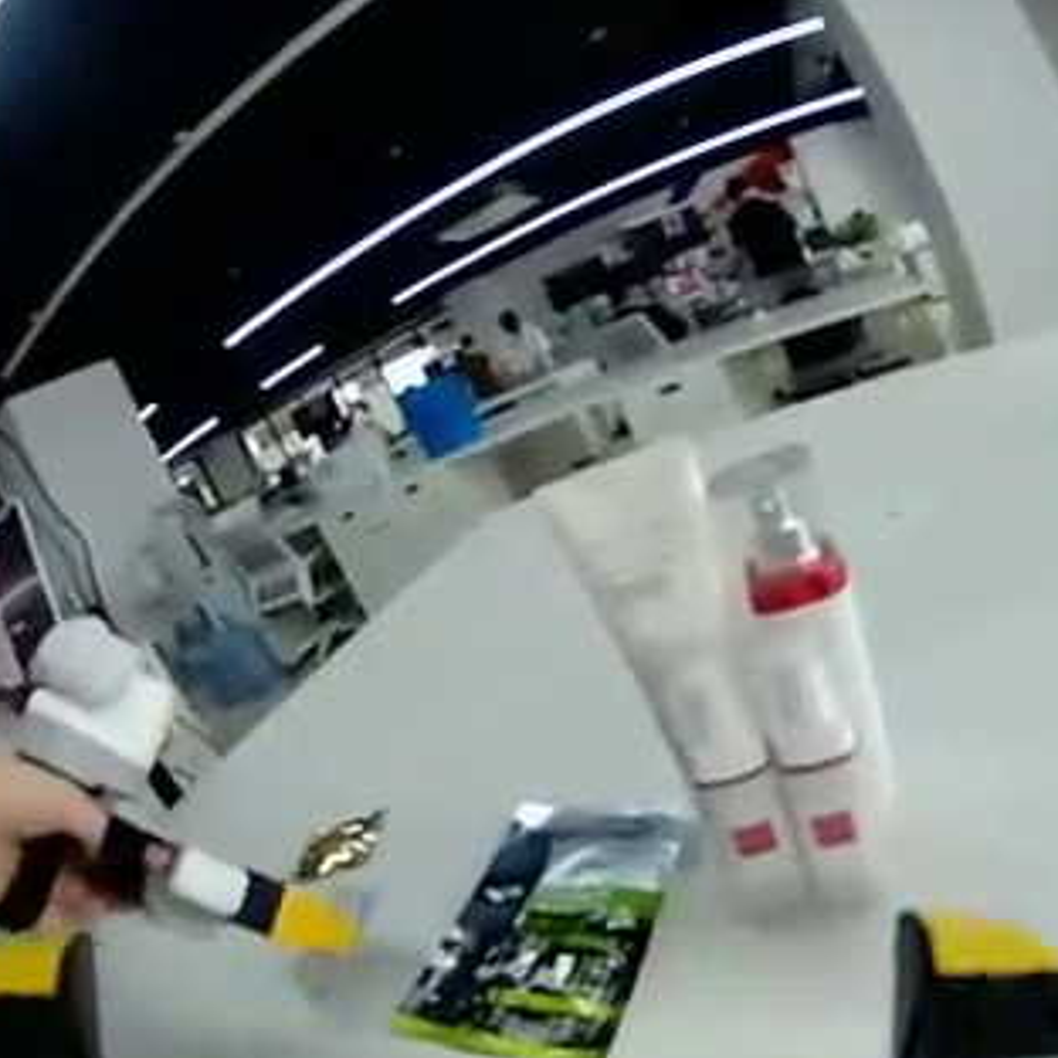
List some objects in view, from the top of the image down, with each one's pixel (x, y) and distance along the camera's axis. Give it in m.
computer monitor: [652, 245]; 4.324 m
computer monitor: [588, 279]; 4.825 m
white office chair: [632, 340]; 3.402 m
blue bin: [442, 415]; 3.029 m
white squeeze tube: [639, 534]; 0.245 m
white office chair: [279, 578]; 3.559 m
blue bin: [222, 662]; 3.651 m
gold foil wrapper: [347, 846]; 0.466 m

